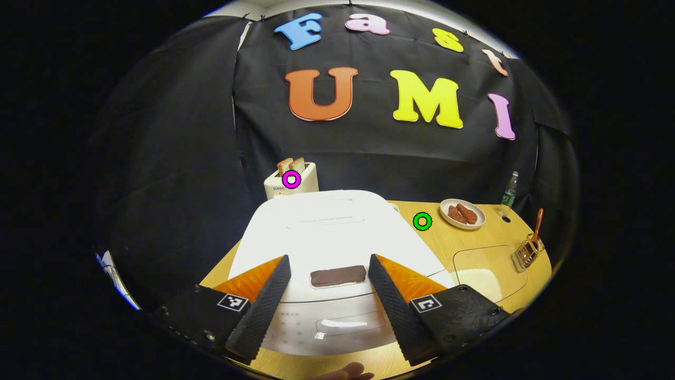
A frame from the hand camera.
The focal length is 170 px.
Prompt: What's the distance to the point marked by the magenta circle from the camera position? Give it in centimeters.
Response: 43.8 centimetres.

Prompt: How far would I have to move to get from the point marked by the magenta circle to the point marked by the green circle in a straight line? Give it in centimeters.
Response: The distance is about 42.8 centimetres.

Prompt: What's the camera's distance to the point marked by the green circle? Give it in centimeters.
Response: Approximately 49.1 centimetres.

